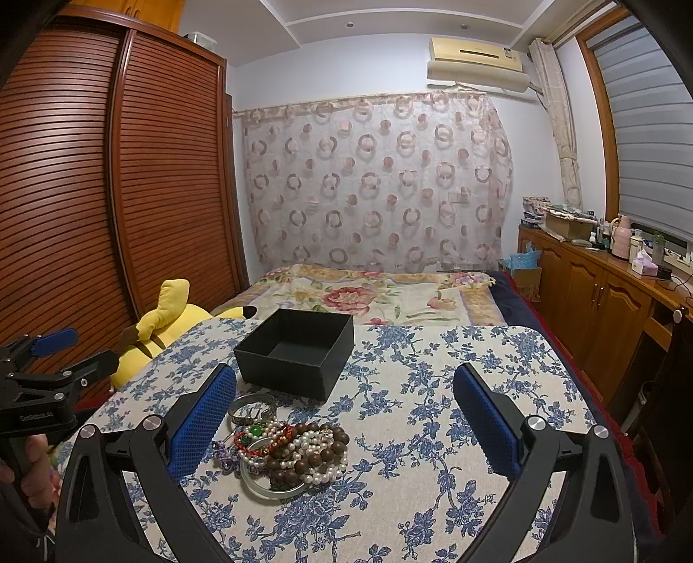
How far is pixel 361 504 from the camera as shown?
7.02 inches

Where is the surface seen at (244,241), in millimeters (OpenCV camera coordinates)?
(-928, -474, 2316)

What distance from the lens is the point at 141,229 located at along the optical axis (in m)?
0.770

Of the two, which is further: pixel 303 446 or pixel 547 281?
pixel 547 281

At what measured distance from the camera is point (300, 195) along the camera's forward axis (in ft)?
7.145

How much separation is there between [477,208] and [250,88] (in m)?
2.352

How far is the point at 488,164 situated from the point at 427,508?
228.6cm

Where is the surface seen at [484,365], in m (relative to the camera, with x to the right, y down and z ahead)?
(0.198, 0.104, 0.334)

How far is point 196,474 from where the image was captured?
0.651 feet

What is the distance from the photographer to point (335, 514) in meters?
0.170

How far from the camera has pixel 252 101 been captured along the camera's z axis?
1.925 meters

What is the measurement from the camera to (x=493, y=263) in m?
2.038

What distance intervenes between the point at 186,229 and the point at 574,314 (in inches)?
82.98

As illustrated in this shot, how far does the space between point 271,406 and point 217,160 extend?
54.03 inches

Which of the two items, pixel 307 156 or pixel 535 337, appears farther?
pixel 307 156

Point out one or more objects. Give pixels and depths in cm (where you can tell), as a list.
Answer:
- floral blanket (373, 294): 131.6 cm
- wooden wardrobe (108, 195)
- wooden cabinet (607, 299)
- silver bangle (251, 409)

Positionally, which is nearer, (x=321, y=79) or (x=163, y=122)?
(x=163, y=122)

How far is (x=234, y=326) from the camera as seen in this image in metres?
0.504
